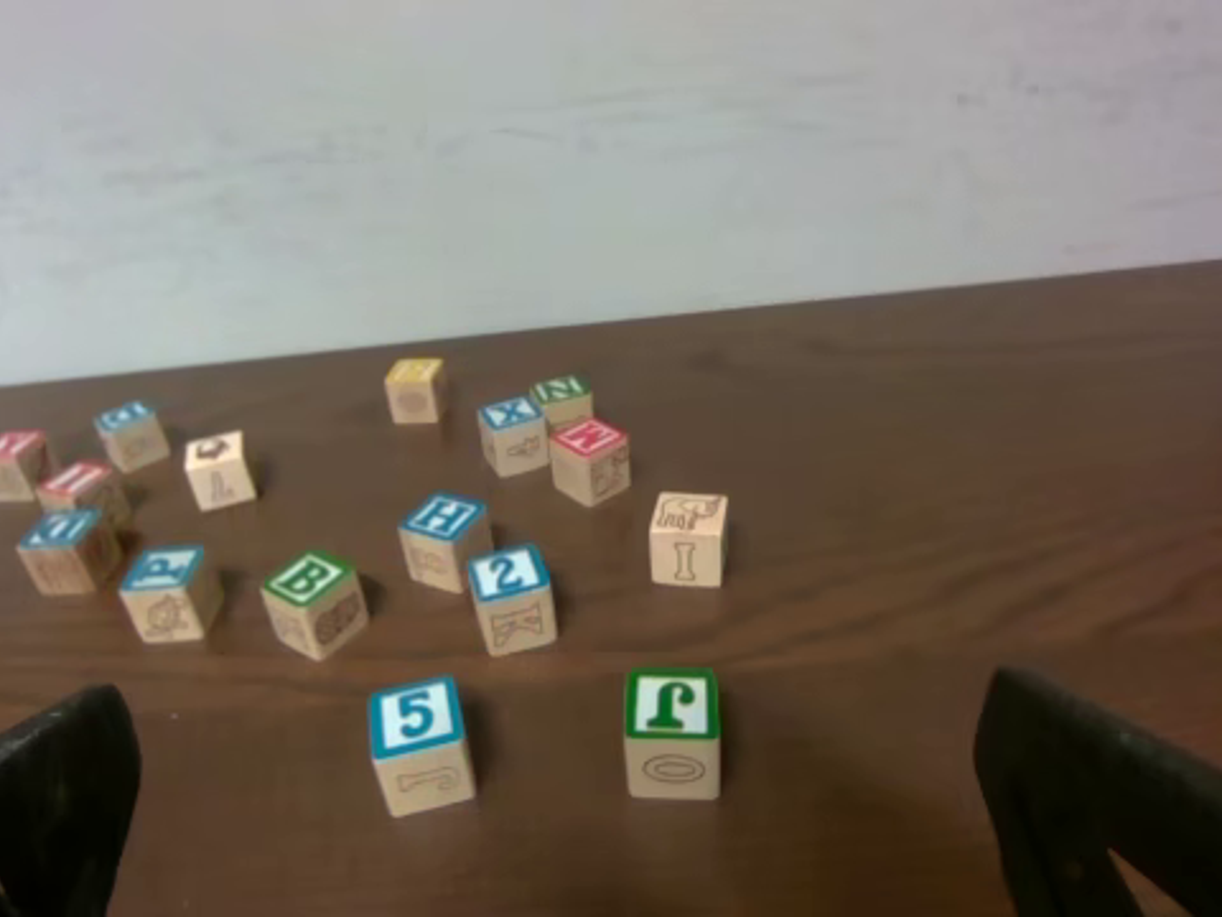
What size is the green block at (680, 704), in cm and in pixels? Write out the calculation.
True size ≈ 3.0 cm
Endpoints: (625, 704), (716, 704)
Size in the image = 716 − 625 = 91 px
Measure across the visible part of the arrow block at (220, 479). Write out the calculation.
True size ≈ 3.9 cm
Endpoints: (210, 436), (227, 506)
Size in the image = √((227 − 210)² + (506 − 436)²) = 72 px
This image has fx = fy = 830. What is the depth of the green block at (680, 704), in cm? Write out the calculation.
Distance from the camera = focal length × true size ÷ size in the image = 830 × 3.0 ÷ 91 = 27.4 cm
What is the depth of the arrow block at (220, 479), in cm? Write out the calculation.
Distance from the camera = focal length × true size ÷ size in the image = 830 × 3.9 ÷ 72 = 45.0 cm
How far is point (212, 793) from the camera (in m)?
0.295
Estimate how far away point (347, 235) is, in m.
0.587
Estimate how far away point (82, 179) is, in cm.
56.5
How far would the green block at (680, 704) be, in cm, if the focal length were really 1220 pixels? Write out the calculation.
Distance from the camera = focal length × true size ÷ size in the image = 1220 × 3.0 ÷ 91 = 40.2 cm
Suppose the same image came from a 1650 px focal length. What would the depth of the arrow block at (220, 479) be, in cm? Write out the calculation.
Distance from the camera = focal length × true size ÷ size in the image = 1650 × 3.9 ÷ 72 = 89.4 cm
